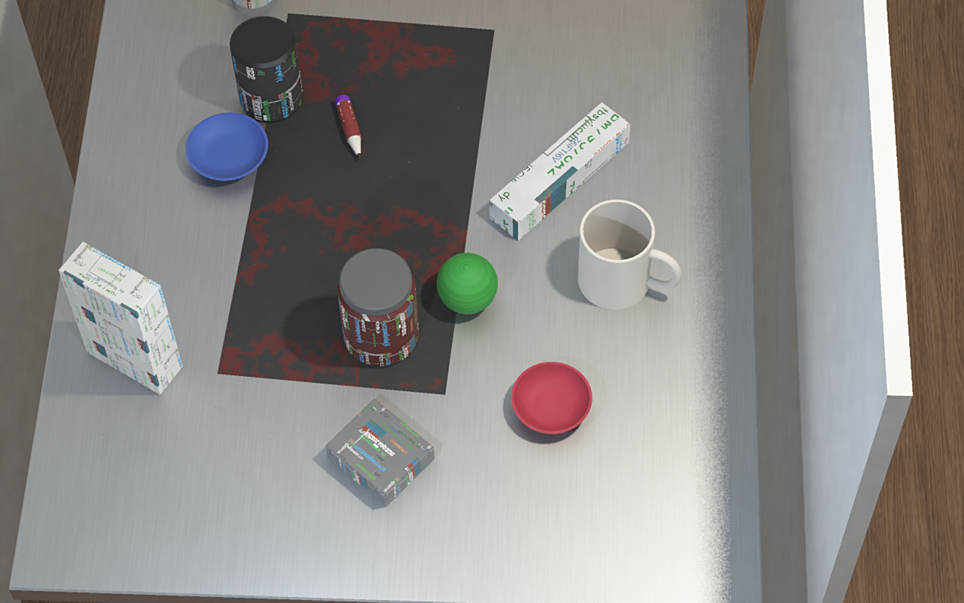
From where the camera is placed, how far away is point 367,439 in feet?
7.414

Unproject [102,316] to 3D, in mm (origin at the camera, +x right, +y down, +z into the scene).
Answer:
(-393, 15, 2235)

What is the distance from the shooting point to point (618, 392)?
231.8cm

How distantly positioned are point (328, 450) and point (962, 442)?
1.285 meters

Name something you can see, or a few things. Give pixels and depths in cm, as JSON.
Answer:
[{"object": "can", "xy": [266, 68], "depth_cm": 241.1}]

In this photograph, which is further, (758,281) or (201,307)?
(758,281)

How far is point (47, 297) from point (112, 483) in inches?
38.66

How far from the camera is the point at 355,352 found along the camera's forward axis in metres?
2.325

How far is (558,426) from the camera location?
229.2cm

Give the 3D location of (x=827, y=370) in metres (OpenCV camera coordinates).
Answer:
(0.342, 0.068, 2.141)

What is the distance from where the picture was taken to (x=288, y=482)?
226.9 centimetres

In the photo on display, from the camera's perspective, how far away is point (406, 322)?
89.70 inches

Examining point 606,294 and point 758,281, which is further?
point 758,281

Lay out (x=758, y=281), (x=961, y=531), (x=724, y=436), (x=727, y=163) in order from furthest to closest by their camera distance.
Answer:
1. (x=961, y=531)
2. (x=758, y=281)
3. (x=727, y=163)
4. (x=724, y=436)

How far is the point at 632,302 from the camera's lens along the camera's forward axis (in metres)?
2.366

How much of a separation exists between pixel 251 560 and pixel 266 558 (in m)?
0.016

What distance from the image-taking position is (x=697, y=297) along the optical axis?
2.377 m

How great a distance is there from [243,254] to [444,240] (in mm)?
225
